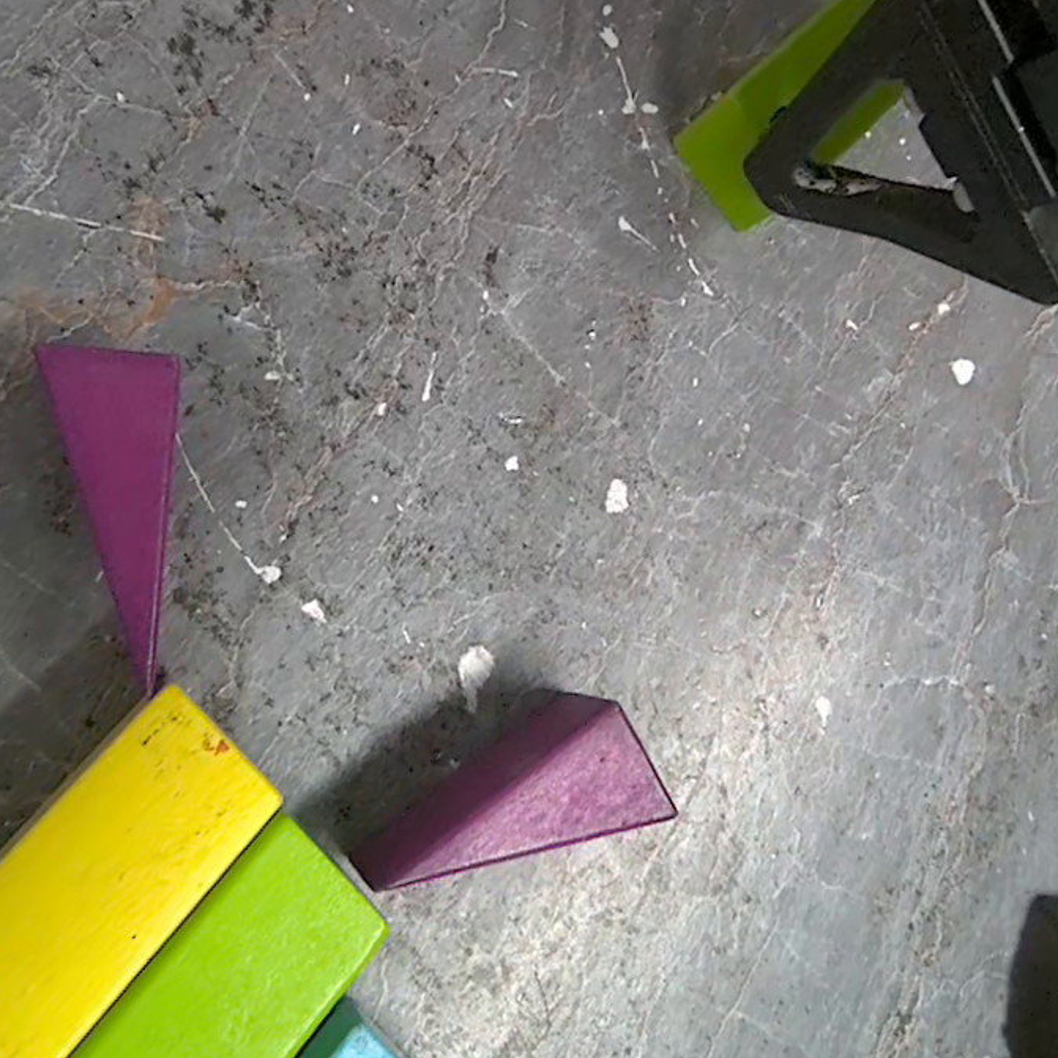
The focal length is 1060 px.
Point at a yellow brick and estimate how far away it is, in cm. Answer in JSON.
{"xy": [74, 905], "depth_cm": 17.8}
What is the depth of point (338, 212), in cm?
24.6
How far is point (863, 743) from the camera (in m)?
0.262
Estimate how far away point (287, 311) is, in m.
0.238
